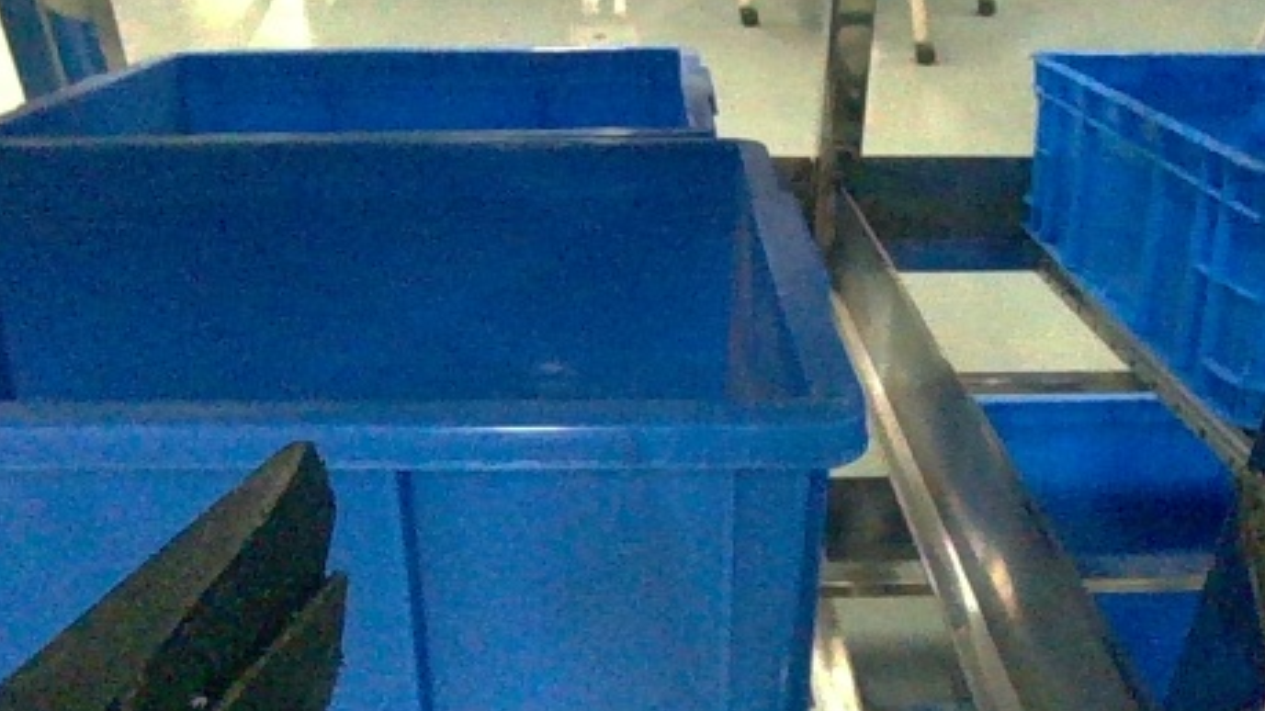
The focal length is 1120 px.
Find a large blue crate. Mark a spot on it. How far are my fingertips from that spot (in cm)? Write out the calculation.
Where the fingertips would meet: pixel (800, 486), depth ~ 10.0 cm
Large blue crate: pixel (197, 95), depth ~ 98.5 cm
Forward = object depth - fingertip depth = 98.5 - 10.0 = 88.5 cm
Right of the fingertips ~ -45.7 cm
Down from the fingertips ~ -14.6 cm
Straight-line distance = sqrt(forward**2 + right**2 + down**2) = sqrt(88.5**2 + (-45.7)**2 + (-14.6)**2) = 100.7 cm
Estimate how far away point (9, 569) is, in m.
0.339
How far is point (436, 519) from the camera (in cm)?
33.5
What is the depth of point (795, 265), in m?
0.448
